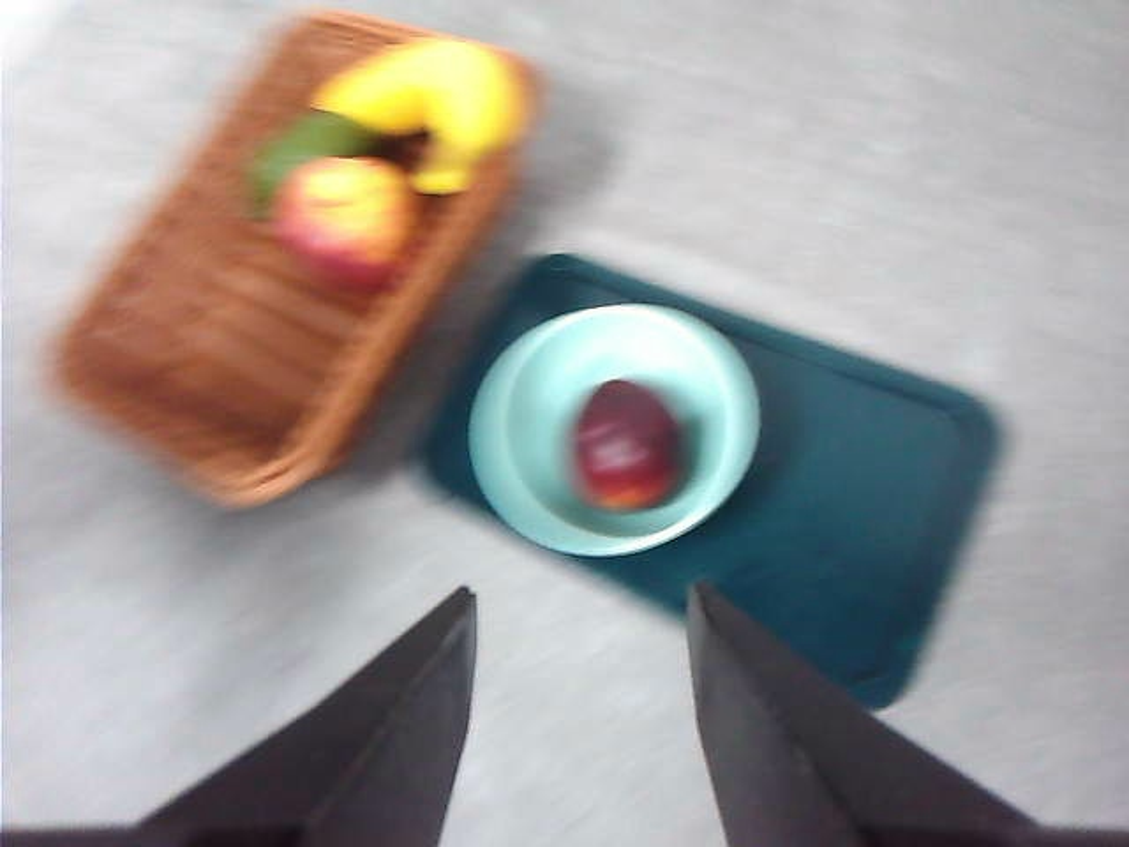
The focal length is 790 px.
(1) right or left: where does the dark maroon plum near (627, 443) have to go to get to the dark tray near (847, 532)?
Solution: right
(2) If you use the teal bowl near (531, 415) as a reference, is the dark tray near (847, 532) on the left or the right in the photo?
Solution: right
(3) Does the dark maroon plum near (627, 443) measure less than 100 mm in width?
Solution: yes
